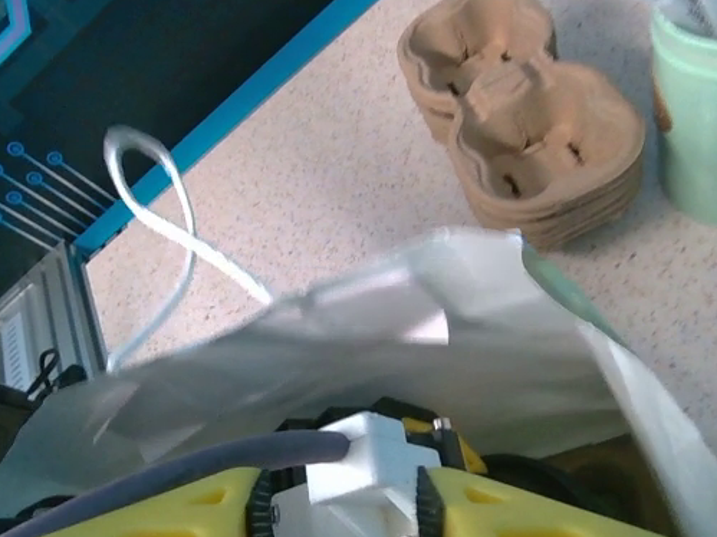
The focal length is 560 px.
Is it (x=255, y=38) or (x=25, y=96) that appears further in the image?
(x=255, y=38)

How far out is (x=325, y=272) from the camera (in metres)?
0.506

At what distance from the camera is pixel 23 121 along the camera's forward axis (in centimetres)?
62.8

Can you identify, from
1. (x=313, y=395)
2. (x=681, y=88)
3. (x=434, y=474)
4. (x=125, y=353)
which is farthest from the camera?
(x=125, y=353)

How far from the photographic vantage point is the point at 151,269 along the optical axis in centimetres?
62.8

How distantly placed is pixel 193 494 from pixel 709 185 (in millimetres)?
364

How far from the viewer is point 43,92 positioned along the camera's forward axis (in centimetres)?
61.9

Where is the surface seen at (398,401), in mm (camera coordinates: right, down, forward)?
(16, 52, 221)

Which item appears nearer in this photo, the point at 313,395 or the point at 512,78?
the point at 313,395

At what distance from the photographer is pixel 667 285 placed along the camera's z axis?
1.221 ft

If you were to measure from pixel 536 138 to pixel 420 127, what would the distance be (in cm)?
15.5

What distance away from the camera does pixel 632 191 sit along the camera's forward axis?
1.169ft

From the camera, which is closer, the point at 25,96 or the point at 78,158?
the point at 25,96

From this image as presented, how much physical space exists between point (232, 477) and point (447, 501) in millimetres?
32

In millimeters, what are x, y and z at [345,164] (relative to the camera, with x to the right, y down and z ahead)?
(-13, -103, 560)

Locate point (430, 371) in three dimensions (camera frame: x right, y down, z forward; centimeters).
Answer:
(2.7, 3.8, 21.0)

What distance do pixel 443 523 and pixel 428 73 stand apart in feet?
1.295

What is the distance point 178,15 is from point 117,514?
26.61 inches

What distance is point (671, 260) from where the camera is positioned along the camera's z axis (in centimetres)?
37.8

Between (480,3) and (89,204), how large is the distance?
54.9 centimetres

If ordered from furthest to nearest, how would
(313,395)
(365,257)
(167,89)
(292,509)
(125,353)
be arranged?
(167,89)
(125,353)
(365,257)
(313,395)
(292,509)

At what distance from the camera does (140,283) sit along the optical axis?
2.053 feet

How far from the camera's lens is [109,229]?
0.729 m
